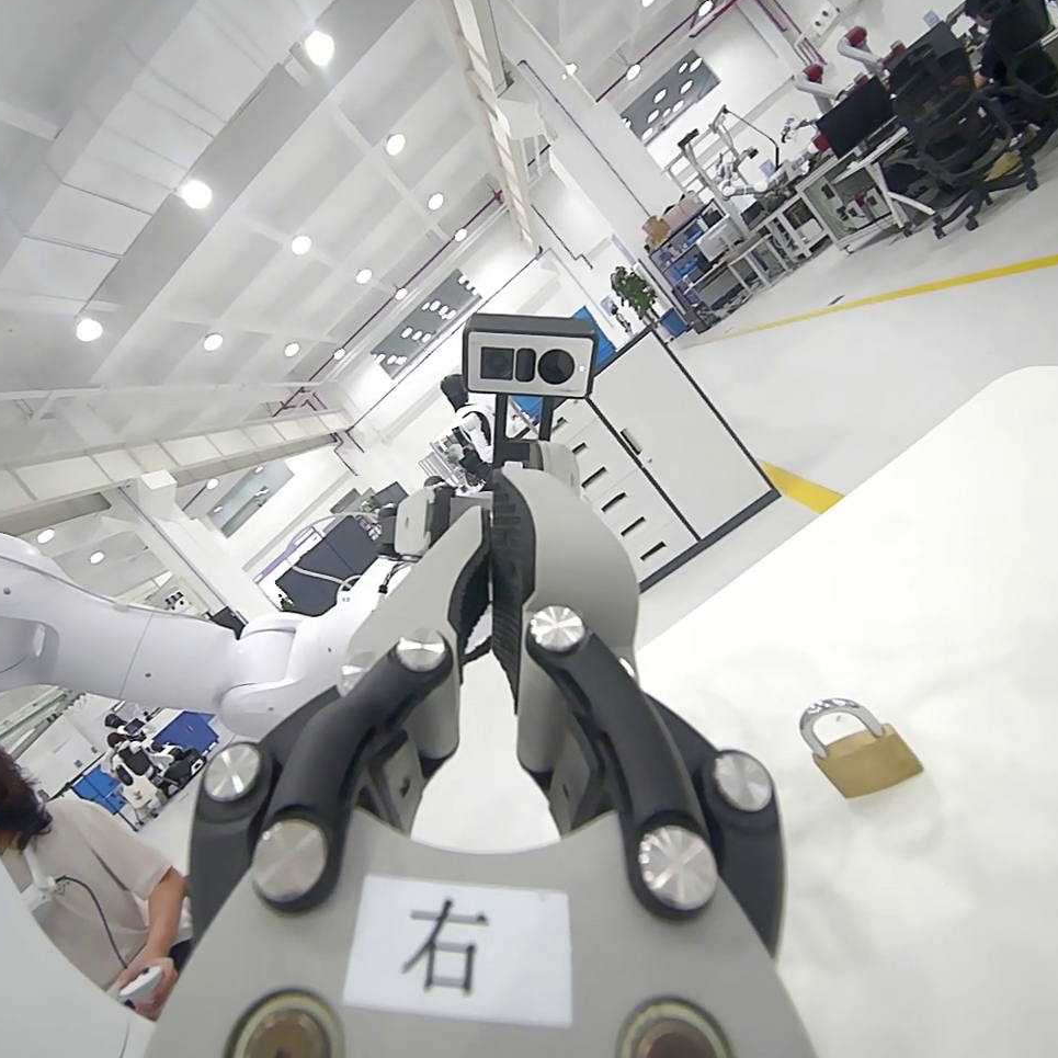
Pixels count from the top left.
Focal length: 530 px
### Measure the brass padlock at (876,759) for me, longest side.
2.3 inches.

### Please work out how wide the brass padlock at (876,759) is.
1.6 inches.

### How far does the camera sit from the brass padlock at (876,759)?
10.4 inches.

